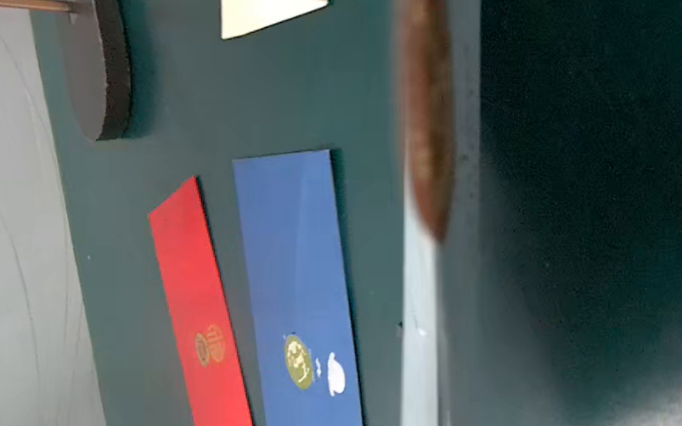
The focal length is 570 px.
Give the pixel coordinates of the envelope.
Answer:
(422, 378)

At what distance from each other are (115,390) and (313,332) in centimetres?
43.6

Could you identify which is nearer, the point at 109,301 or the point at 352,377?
the point at 352,377

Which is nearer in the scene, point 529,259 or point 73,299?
point 529,259

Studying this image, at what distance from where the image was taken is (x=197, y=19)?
395mm

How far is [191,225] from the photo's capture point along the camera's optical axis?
1.470 ft

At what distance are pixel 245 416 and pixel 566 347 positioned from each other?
28.1 centimetres

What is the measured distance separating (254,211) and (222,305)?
89 millimetres

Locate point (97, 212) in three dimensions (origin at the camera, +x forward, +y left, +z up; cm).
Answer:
(65.2, 24.1, 0.2)

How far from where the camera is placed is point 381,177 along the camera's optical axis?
0.260 metres

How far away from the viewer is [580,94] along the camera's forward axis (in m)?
0.171

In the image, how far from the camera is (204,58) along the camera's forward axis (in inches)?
15.52

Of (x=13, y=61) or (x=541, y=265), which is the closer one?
(x=541, y=265)

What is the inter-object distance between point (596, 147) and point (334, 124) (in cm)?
14.4

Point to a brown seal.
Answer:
(425, 62)

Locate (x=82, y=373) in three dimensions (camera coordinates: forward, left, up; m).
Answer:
(0.775, 0.299, -0.179)

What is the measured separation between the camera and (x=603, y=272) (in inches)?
6.79

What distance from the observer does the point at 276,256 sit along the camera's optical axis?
1.146ft

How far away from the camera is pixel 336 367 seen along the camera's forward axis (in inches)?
12.22
